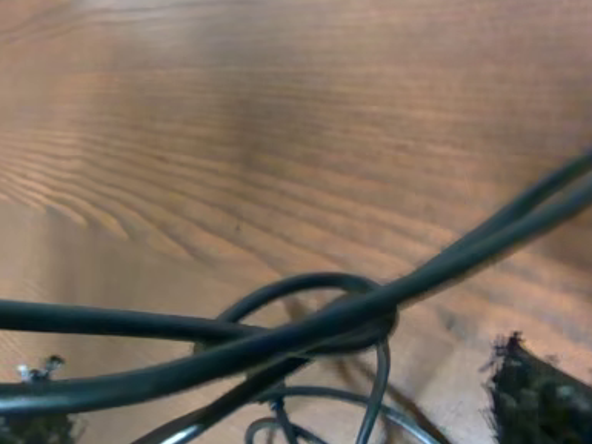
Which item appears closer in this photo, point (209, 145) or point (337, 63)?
point (337, 63)

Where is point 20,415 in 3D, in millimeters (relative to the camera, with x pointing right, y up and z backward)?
(-49, -34, -84)

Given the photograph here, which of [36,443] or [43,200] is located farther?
[43,200]

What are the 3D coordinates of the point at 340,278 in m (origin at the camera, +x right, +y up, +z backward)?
(0.022, -0.029, -0.258)

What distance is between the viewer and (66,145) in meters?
0.460

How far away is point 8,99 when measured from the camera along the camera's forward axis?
572 millimetres

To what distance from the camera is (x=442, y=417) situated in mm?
213

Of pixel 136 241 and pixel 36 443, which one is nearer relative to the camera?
pixel 36 443

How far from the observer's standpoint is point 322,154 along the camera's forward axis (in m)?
0.287

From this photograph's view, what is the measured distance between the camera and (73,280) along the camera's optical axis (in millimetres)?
393

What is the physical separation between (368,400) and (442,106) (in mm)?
147

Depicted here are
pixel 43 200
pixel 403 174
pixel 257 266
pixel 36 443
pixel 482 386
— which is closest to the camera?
pixel 36 443

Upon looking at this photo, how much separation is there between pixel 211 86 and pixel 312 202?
13.7 cm

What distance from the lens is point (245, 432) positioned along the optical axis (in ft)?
0.863

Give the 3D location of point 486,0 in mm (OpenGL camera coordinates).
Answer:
(95, 110, -257)

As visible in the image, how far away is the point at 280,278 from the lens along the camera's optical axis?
0.279 meters

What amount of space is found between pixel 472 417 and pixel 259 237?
0.148 metres

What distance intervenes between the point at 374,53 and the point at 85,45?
1.124ft

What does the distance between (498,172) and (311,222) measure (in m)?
0.098

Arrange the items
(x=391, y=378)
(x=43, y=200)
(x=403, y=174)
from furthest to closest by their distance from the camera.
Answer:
(x=43, y=200)
(x=403, y=174)
(x=391, y=378)

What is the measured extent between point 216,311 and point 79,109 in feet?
0.920

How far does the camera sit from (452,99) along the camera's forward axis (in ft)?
0.826

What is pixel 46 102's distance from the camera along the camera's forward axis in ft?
1.670
